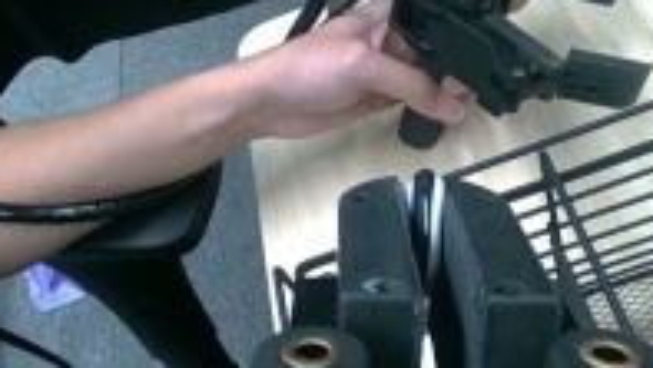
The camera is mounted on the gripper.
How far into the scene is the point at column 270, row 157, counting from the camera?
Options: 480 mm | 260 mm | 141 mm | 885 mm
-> 480 mm
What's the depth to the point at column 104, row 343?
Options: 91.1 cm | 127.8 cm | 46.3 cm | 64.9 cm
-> 127.8 cm
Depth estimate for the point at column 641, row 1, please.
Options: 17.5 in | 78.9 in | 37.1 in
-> 17.5 in
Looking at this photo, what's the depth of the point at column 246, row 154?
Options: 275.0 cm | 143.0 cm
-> 143.0 cm
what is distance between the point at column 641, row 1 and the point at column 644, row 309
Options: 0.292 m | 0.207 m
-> 0.207 m
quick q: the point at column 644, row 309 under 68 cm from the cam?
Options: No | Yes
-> Yes
